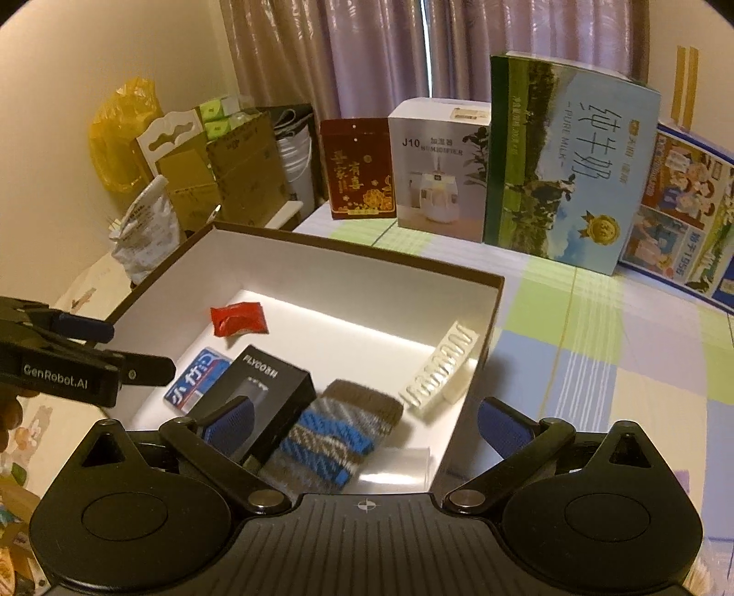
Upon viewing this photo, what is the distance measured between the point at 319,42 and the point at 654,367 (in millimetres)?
1519

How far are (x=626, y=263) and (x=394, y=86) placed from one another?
46.29 inches

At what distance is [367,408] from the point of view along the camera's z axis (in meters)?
0.27

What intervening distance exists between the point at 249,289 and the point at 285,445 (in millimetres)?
243

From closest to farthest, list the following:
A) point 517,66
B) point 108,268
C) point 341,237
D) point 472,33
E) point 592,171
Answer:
point 517,66 < point 592,171 < point 341,237 < point 472,33 < point 108,268

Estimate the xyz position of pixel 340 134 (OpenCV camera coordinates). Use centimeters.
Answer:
(-3.9, -26.1, 44.2)

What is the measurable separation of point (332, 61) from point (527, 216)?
1.26 m

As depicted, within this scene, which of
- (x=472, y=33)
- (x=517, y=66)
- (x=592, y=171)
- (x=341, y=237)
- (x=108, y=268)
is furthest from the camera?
(x=108, y=268)

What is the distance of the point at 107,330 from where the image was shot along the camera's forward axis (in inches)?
8.86

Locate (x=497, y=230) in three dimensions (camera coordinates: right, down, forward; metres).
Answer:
(0.180, -0.119, 0.442)

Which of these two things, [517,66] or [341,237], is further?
[341,237]

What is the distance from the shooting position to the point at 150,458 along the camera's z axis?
73 mm

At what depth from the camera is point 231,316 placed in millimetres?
382

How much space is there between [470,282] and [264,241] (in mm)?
221

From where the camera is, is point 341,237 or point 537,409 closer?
point 537,409

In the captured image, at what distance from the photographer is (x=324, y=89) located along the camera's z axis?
48.27 inches

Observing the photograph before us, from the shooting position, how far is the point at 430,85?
42.30 inches

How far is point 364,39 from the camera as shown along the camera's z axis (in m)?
1.04

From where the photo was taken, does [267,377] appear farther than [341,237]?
No

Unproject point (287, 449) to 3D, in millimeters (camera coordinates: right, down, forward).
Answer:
(-69, 116, 275)

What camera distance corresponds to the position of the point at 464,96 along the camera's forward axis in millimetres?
1053

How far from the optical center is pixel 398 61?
1065mm

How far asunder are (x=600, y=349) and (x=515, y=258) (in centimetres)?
17.7
